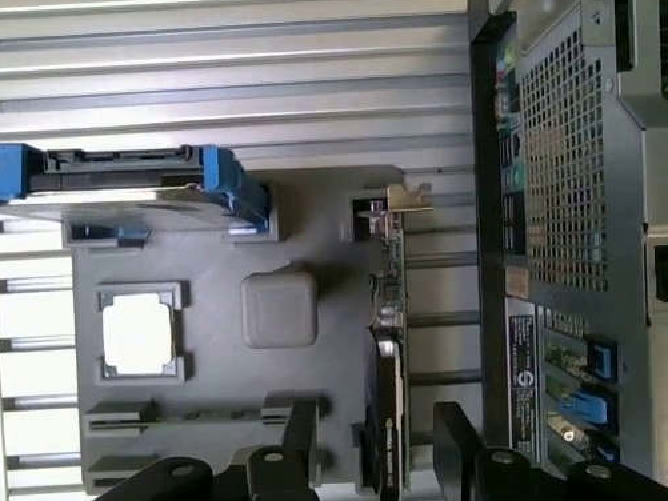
Relative to the camera, the spot at column 88, row 460 sits at a depth of thirty-four centimetres.
The range from the camera to the spot at column 322, row 141 is thirty-five centimetres.
Looking at the spot at column 240, row 1 and the spot at column 611, row 152, the one further back is the spot at column 240, row 1.
